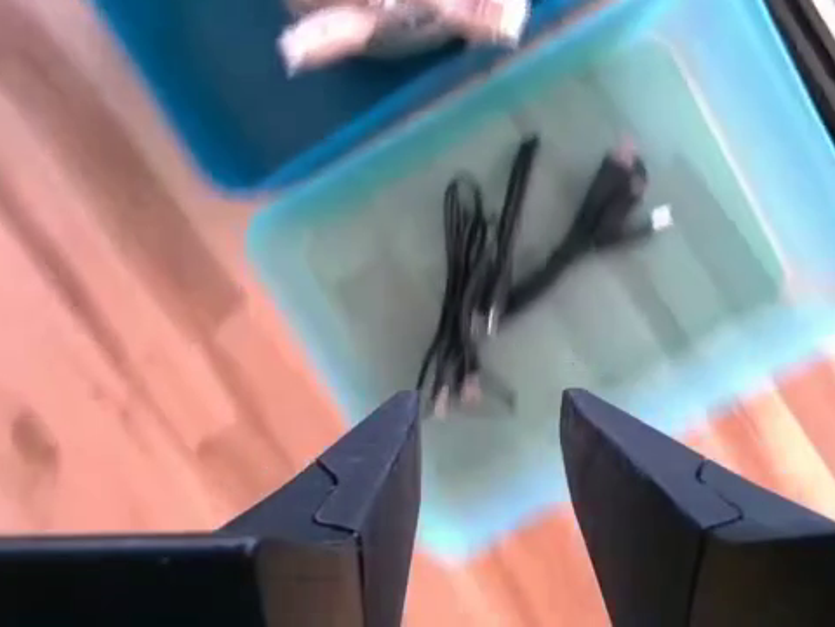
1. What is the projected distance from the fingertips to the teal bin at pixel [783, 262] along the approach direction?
21.0 centimeters
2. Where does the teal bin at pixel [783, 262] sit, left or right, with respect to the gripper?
right
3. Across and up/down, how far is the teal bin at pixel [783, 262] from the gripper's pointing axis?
18.0 centimeters to the right, then 2.6 centimeters down
